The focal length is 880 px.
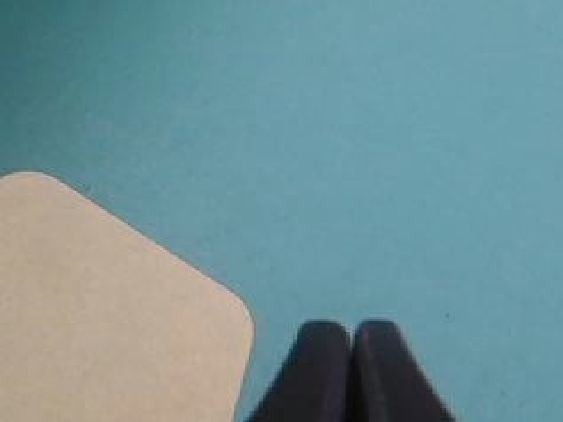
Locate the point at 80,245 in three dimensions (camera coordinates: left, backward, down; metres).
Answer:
(0.082, -0.370, 0.014)

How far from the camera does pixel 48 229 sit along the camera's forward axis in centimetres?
36.8

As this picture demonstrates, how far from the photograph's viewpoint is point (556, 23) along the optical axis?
1.463 ft

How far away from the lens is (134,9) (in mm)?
396

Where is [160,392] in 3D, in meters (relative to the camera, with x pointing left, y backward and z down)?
(0.049, -0.367, 0.074)

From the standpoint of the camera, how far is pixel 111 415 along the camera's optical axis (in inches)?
14.23

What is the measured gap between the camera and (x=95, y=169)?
14.89 inches

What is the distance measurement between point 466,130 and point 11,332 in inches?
8.78

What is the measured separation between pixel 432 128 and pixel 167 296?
0.486 ft

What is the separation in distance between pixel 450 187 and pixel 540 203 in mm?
48

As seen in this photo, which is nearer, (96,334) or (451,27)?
(96,334)

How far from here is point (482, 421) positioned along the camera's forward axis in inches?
15.57

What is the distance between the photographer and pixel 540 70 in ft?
1.44

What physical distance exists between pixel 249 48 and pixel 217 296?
4.54 inches

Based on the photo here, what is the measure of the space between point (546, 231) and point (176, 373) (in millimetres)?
187

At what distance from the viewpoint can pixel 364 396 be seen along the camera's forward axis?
0.10m

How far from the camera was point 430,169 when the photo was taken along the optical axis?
1.357ft

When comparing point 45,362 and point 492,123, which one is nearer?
point 45,362

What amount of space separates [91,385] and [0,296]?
0.05 meters

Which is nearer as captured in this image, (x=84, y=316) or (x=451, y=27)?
(x=84, y=316)

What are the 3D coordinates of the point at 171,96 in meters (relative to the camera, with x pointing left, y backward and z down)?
(0.049, -0.392, -0.051)
